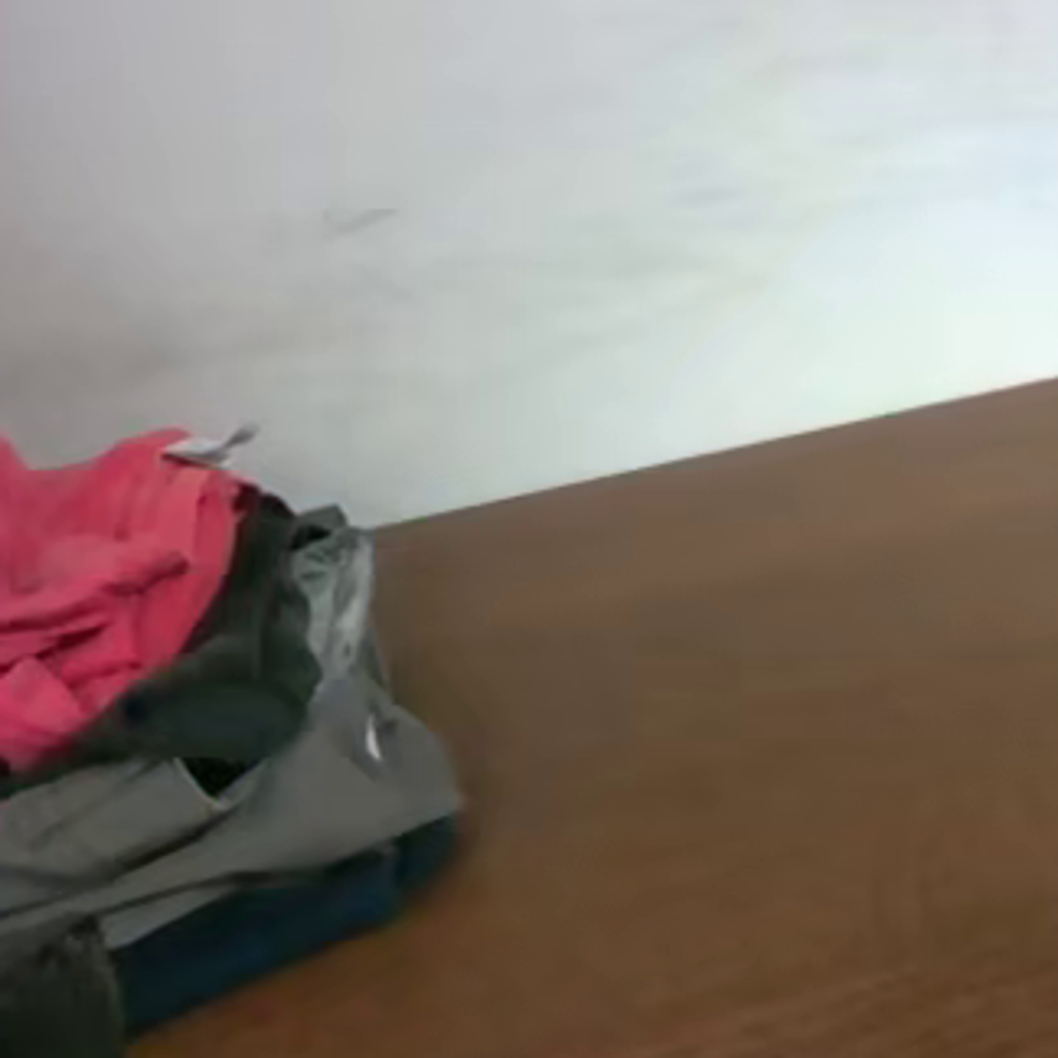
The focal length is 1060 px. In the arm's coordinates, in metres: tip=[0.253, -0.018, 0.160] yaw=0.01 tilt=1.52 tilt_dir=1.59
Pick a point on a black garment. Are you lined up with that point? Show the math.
Black garment: pixel (213, 713)
Where the gripper would land if lowered vertically: below the image
Error right in the image ≈ -0.141 m
Error up in the image ≈ 0.189 m
Image right, in the arm's axes = (cos(yaw), sin(yaw)) = (cos(0.01), sin(0.01)) = (1.000, 0.010)
Image up, in the arm's axes = (-sin(yaw), cos(yaw)) = (-0.010, 1.000)
Move = error right · image right + error up · image up = -0.141 · (1.000, 0.010) + 0.189 · (-0.010, 1.000) = (-0.143, 0.188) m
Target = tip + move = (0.253, -0.018) + (-0.143, 0.188) = (0.110, 0.170) m
Length of the move = √((-0.143)² + 0.188²) = 0.236 m
Lined up (within 0.02 m)? 0.236 ≥ 0.02, so no
